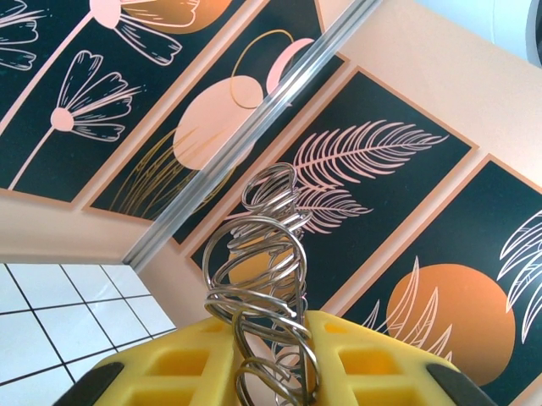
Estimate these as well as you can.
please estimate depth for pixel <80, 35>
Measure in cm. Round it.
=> approx. 42 cm
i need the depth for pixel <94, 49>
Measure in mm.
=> approx. 447 mm
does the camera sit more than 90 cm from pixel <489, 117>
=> nope
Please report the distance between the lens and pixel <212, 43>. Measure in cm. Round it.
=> approx. 58 cm
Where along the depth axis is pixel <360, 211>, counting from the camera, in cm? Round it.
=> approx. 74 cm
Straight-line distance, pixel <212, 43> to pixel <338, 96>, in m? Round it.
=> approx. 0.34 m
